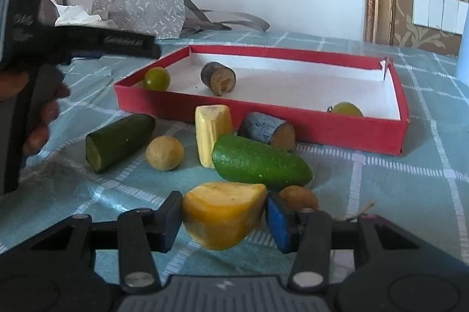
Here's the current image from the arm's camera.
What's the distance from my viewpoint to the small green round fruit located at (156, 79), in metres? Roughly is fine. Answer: About 0.34 metres
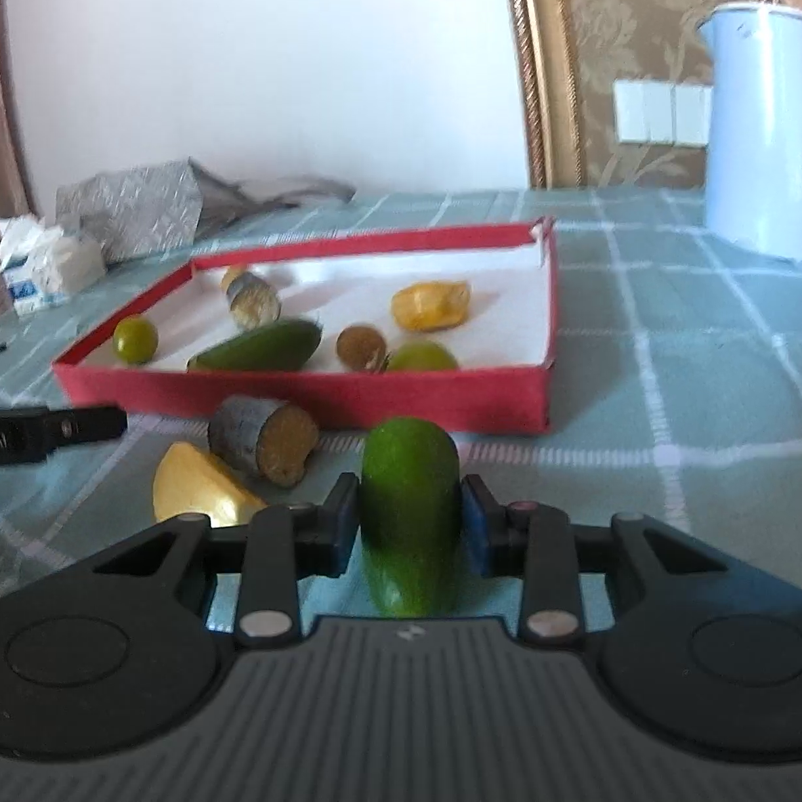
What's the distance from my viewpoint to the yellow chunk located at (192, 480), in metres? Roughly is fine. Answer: About 0.17 metres
